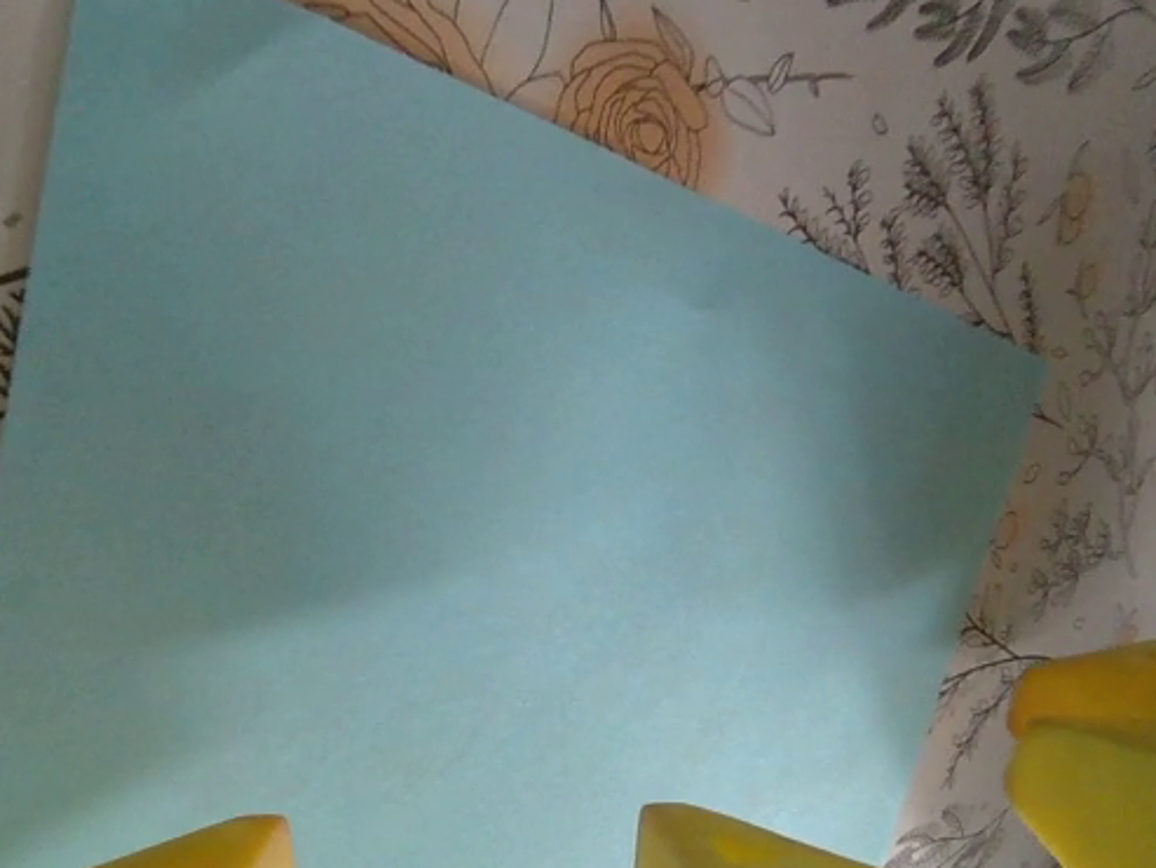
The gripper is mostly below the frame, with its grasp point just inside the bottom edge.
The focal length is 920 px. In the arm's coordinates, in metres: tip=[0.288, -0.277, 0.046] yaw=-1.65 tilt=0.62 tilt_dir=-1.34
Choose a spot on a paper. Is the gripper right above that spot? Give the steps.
Paper: at (470, 496)
Spot straight below the gripper: (337, 741)
Error right in the image ≈ 0.020 m
Error up in the image ≈ 0.029 m
Image right, in the arm's axes = (cos(yaw), sin(yaw)) = (cos(-1.65), sin(-1.65)) = (-0.079, -0.997)
Image up, in the arm's axes = (-sin(yaw), cos(yaw)) = (0.997, -0.079)
Move = error right × image right + error up × image up = 0.020 × (-0.079, -0.997) + 0.029 × (0.997, -0.079) = (0.027, -0.022) m
Target = tip + move = (0.288, -0.277) + (0.027, -0.022) = (0.315, -0.299) m
Length of the move = √(0.027² + (-0.022)²) = 0.035 m
Lined up (within 0.02 m)? 0.035 ≥ 0.02, so no
